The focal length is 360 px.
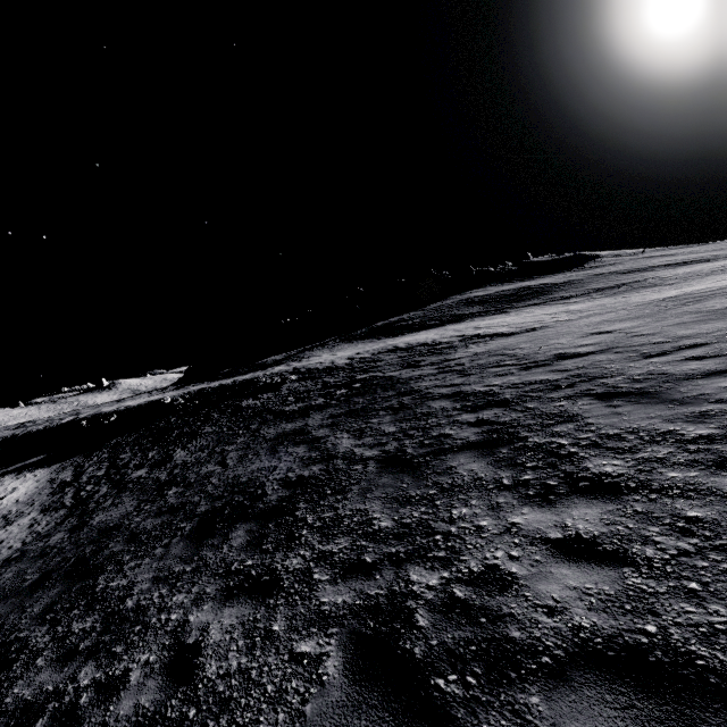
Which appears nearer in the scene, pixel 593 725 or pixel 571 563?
pixel 593 725

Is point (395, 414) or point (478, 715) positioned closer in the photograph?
point (478, 715)

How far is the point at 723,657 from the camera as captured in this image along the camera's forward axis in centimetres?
213

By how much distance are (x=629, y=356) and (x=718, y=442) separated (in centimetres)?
487

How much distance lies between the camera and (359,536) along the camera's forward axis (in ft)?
16.1

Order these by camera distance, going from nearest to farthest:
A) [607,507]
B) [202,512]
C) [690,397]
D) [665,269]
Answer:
[607,507], [690,397], [202,512], [665,269]

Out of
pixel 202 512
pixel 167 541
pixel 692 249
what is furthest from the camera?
pixel 692 249

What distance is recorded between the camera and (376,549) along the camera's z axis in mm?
4488

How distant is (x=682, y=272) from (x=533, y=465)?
39.4m

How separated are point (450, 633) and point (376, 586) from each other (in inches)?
41.5

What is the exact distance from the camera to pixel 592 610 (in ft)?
8.84

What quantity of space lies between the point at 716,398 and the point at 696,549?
3.39 metres

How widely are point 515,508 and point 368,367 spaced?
736 inches

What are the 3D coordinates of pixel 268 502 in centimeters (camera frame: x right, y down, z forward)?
(-193, 284, 741)

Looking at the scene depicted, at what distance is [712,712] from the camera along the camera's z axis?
1912 millimetres

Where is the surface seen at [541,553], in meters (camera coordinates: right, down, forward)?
(1.67, 1.79, 3.42)

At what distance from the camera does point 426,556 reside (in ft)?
13.1

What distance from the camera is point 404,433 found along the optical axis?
8438mm

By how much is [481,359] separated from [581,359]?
496 centimetres

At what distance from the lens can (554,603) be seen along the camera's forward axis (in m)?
2.86

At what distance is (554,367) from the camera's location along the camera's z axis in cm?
959

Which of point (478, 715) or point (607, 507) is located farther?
point (607, 507)

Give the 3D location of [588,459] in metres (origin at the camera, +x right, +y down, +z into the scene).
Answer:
(2.94, 1.25, 4.74)
